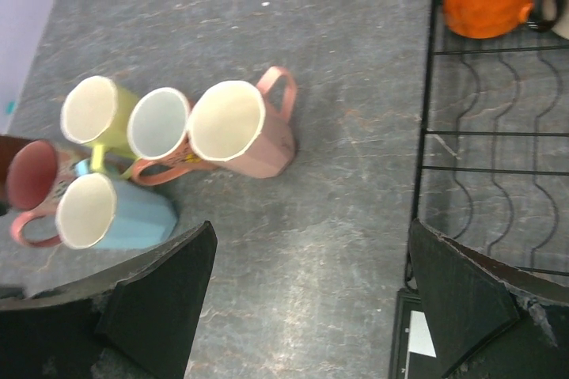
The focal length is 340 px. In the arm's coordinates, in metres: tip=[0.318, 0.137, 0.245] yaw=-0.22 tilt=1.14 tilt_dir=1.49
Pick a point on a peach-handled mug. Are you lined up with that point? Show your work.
Peach-handled mug: at (240, 136)
Going straight down, the gripper lands at: (380, 254)
Offset right in the image ≈ -0.127 m
Offset up in the image ≈ 0.119 m
Image right, in the arm's axes = (cos(yaw), sin(yaw)) = (cos(-0.22), sin(-0.22)) = (0.976, -0.218)
Image up, in the arm's axes = (-sin(yaw), cos(yaw)) = (0.218, 0.976)
Move = offset right · image right + offset up · image up = -0.127 · (0.976, -0.218) + 0.119 · (0.218, 0.976) = (-0.098, 0.144) m
Target = tip + move = (0.318, 0.137) + (-0.098, 0.144) = (0.220, 0.281) m
Distance to move = √((-0.098)² + 0.144²) = 0.174 m
Lined up (within 0.02 m)? 0.174 ≥ 0.02, so no
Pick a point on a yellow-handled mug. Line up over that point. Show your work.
Yellow-handled mug: at (98, 104)
Going straight down, the gripper lands at: (380, 254)
Offset right in the image ≈ -0.305 m
Offset up in the image ≈ 0.173 m
Image right, in the arm's axes = (cos(yaw), sin(yaw)) = (cos(-0.22), sin(-0.22)) = (0.976, -0.218)
Image up, in the arm's axes = (-sin(yaw), cos(yaw)) = (0.218, 0.976)
Move = offset right · image right + offset up · image up = -0.305 · (0.976, -0.218) + 0.173 · (0.218, 0.976) = (-0.260, 0.235) m
Target = tip + move = (0.318, 0.137) + (-0.260, 0.235) = (0.058, 0.372) m
Distance to move = √((-0.260)² + 0.235²) = 0.350 m
Lined up before the move (within 0.02 m)? 0.350 ≥ 0.02, so no
